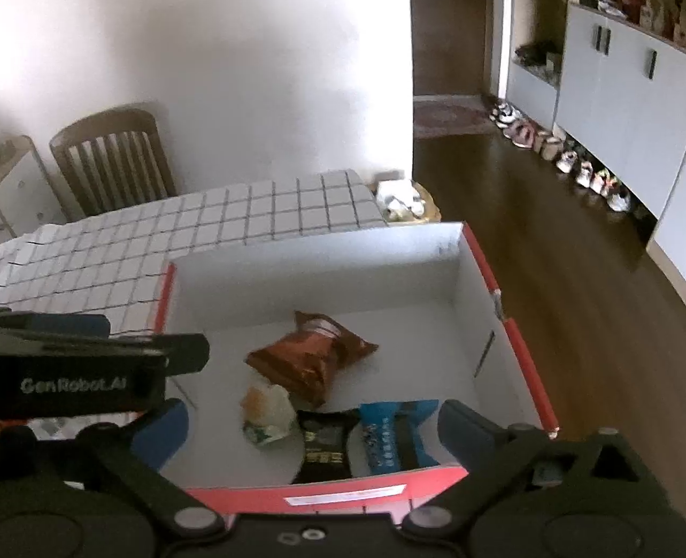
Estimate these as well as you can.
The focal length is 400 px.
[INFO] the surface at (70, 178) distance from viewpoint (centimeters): 110.1
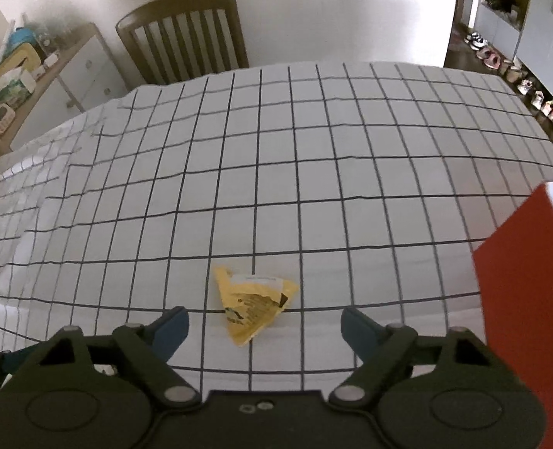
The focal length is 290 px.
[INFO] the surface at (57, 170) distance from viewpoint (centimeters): 33.5
